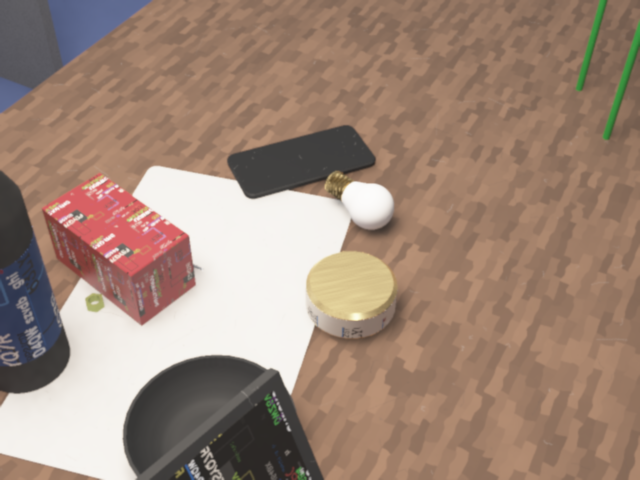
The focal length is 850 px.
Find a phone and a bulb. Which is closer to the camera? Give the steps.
Phone: pixel (299, 161), depth ~ 94.5 cm
Bulb: pixel (362, 200), depth ~ 85.2 cm
Compare the depths: 85.2 < 94.5
Answer: bulb
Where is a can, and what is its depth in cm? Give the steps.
Location: (351, 294)
Endpoints: (306, 295), (396, 295)
Size in the image = 396 - 306 = 90 px
Physical size ~ 8.2 cm
Depth = focal length * physical size / size in the image = 850 * 8.2 / 90 = 77.4 cm
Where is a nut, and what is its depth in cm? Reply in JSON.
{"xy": [94, 306], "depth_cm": 79.3}
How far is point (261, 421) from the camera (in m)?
0.506
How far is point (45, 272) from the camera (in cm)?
69.2
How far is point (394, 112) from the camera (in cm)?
102.7
